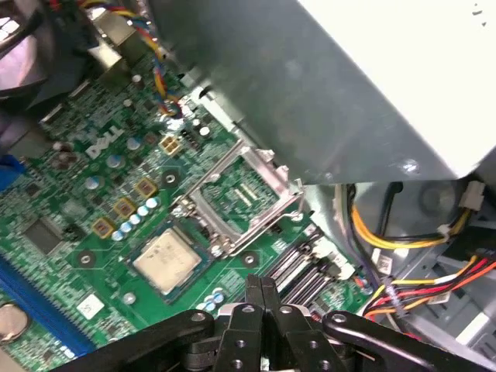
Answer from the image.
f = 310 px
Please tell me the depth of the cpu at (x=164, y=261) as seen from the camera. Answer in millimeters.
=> approx. 197 millimetres
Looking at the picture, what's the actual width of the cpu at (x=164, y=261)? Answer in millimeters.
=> approx. 33 millimetres
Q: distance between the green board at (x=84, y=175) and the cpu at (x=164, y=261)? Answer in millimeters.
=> approx. 76 millimetres
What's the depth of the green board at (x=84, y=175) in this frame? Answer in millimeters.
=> approx. 198 millimetres
